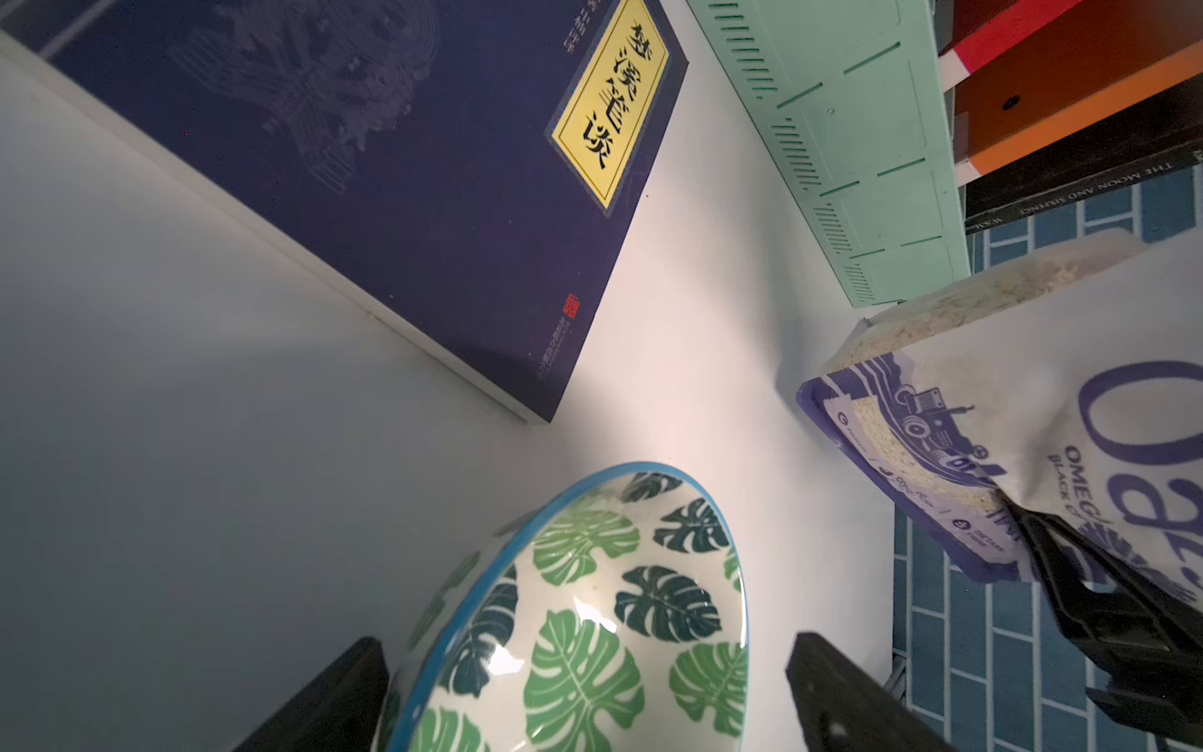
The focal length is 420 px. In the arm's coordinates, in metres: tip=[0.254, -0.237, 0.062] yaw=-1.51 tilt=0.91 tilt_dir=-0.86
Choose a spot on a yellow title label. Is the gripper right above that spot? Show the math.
Yellow title label: pixel (608, 108)
Where the gripper would land: (490, 591)
Error right in the picture: about 0.050 m
Error up in the picture: about 0.159 m
Picture right, in the arm's axes = (cos(yaw), sin(yaw)) = (cos(-1.51), sin(-1.51)) = (0.061, -0.998)
Picture up, in the arm's axes = (-sin(yaw), cos(yaw)) = (0.998, 0.061)
Move = error right * picture right + error up * picture up = 0.050 * (0.061, -0.998) + 0.159 * (0.998, 0.061) = (0.162, -0.040) m
Target = tip + move = (0.254, -0.237) + (0.162, -0.040) = (0.416, -0.277) m
Distance to move = sqrt(0.162^2 + (-0.040)^2) = 0.167 m
Lined up (within 0.02 m)? 0.167 >= 0.02, so no
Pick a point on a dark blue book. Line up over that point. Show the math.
Dark blue book: pixel (436, 136)
Where the gripper would land: (490, 591)
Error right in the picture: about -0.018 m
Error up in the picture: about 0.119 m
Picture right, in the arm's axes = (cos(yaw), sin(yaw)) = (cos(-1.51), sin(-1.51)) = (0.061, -0.998)
Picture up, in the arm's axes = (-sin(yaw), cos(yaw)) = (0.998, 0.061)
Move = error right * picture right + error up * picture up = -0.018 * (0.061, -0.998) + 0.119 * (0.998, 0.061) = (0.118, 0.025) m
Target = tip + move = (0.254, -0.237) + (0.118, 0.025) = (0.372, -0.212) m
Distance to move = sqrt(0.118^2 + 0.025^2) = 0.121 m
Lined up already (within 0.02 m)? 0.121 >= 0.02, so no
